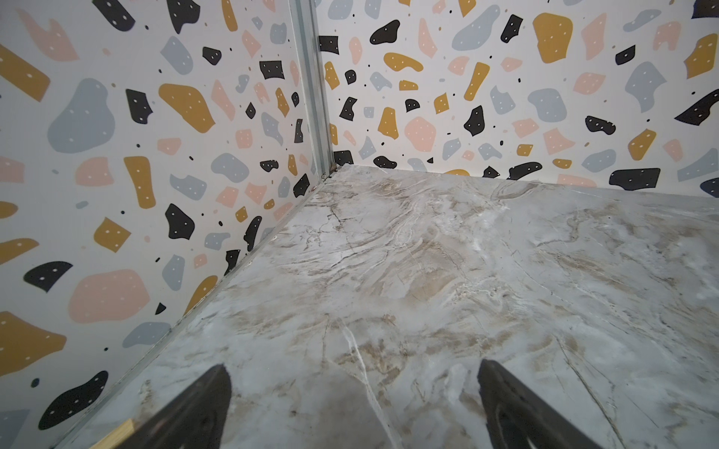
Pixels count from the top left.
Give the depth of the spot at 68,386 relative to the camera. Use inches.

8.7

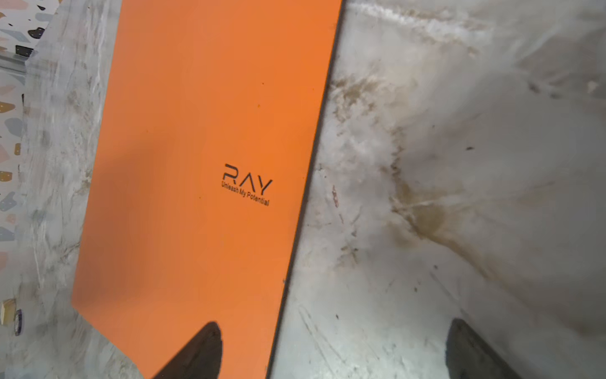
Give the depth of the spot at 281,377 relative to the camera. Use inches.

5.7

